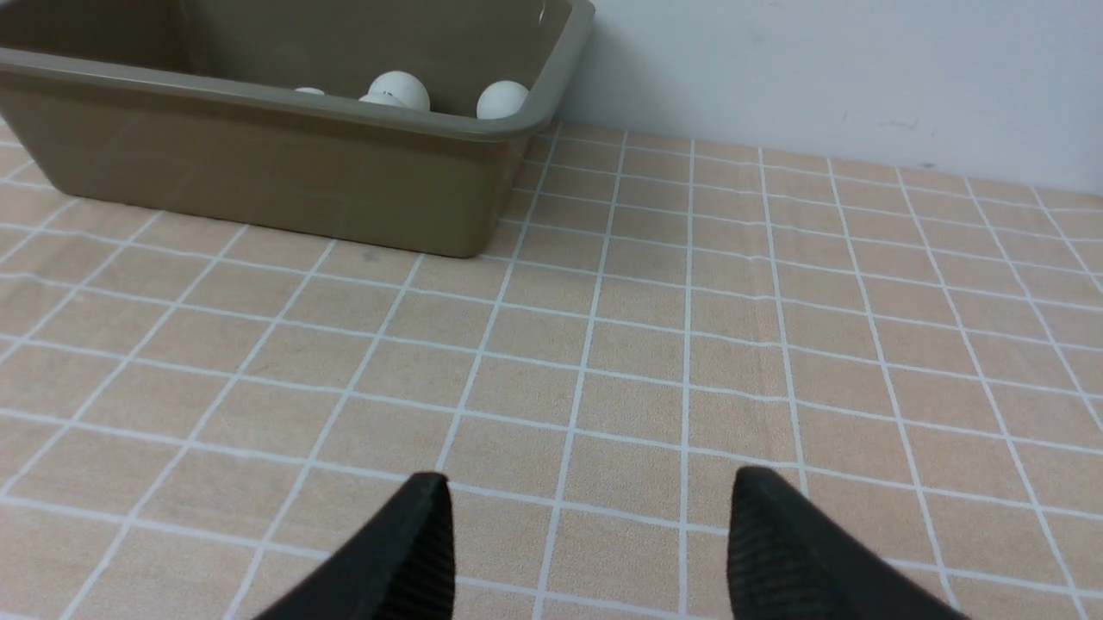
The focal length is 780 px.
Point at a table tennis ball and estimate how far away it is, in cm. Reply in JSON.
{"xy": [396, 83], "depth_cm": 50.7}
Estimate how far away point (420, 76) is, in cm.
53.7
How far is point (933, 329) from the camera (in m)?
0.406
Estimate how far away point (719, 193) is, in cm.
50.4
